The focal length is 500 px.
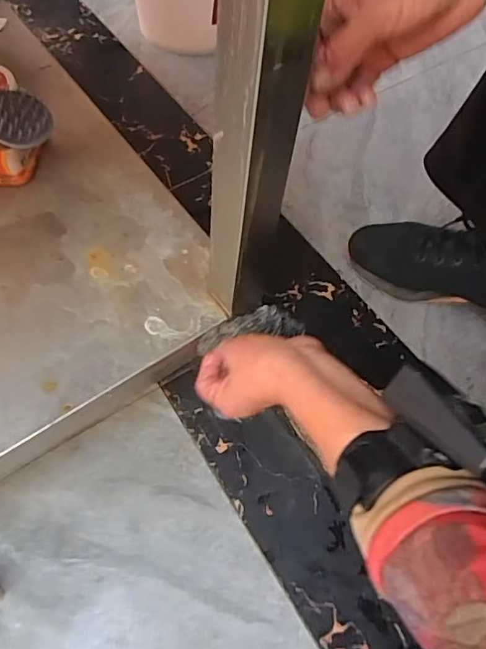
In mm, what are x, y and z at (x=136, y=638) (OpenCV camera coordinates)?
(-109, 304, 512)

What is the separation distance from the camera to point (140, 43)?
916mm

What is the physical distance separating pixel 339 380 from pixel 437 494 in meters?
0.099

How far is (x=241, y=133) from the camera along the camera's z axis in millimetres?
276

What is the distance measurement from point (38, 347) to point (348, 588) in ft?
1.298

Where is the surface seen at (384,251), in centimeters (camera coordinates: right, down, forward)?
(17.1, -9.3, 62.8)

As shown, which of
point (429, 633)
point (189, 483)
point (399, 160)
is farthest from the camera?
point (399, 160)

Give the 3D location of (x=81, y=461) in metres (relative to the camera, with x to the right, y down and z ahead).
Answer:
(-0.191, 0.158, 0.579)

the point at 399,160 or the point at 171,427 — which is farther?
the point at 399,160

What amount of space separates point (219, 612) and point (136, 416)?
0.719ft

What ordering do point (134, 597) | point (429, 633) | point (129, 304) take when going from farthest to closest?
point (134, 597) > point (129, 304) > point (429, 633)

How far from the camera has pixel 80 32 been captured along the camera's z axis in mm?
912

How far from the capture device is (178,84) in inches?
33.35

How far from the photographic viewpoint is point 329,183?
2.483 feet

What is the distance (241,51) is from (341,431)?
0.236m

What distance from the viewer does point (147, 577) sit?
53.5 cm

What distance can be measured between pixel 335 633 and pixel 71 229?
1.579ft

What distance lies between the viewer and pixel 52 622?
0.508 meters

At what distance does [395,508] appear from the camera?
0.954 feet

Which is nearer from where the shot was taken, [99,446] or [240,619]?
[240,619]

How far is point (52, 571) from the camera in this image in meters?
0.528

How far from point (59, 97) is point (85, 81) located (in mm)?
288

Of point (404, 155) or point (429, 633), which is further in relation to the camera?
point (404, 155)
